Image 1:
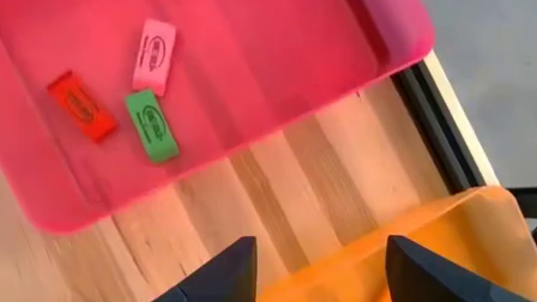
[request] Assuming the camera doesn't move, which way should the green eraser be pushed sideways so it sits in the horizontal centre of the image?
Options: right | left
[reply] right
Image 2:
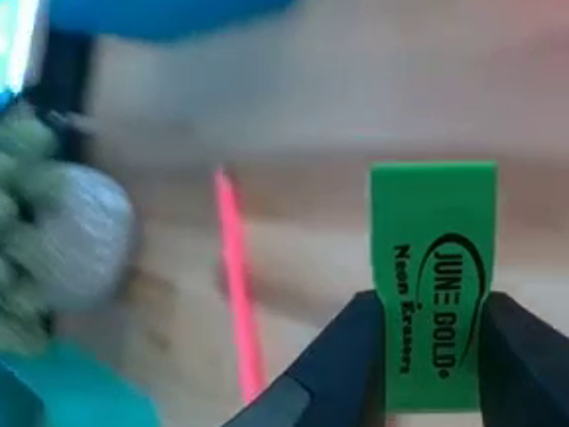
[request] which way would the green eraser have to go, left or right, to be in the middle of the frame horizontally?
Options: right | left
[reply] left
